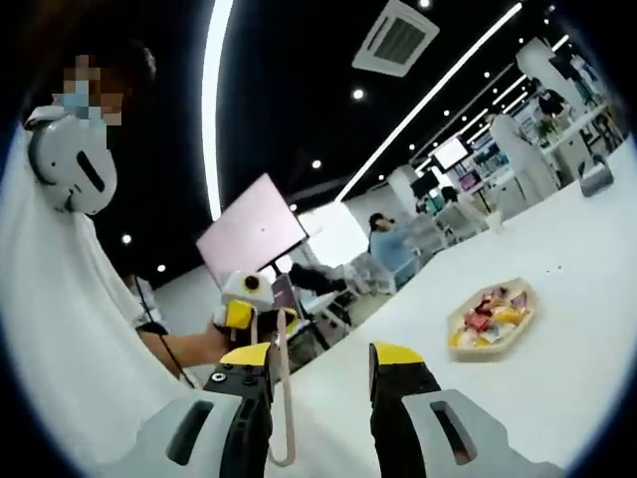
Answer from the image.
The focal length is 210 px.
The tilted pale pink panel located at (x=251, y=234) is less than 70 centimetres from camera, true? No.
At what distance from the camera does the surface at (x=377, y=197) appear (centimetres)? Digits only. 578.7
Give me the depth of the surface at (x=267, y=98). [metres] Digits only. 1.868
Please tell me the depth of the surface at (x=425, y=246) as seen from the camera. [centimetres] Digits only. 246.8
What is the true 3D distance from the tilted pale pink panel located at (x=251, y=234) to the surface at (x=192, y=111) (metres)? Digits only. 1.734
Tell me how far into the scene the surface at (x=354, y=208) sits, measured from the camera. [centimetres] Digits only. 576.1
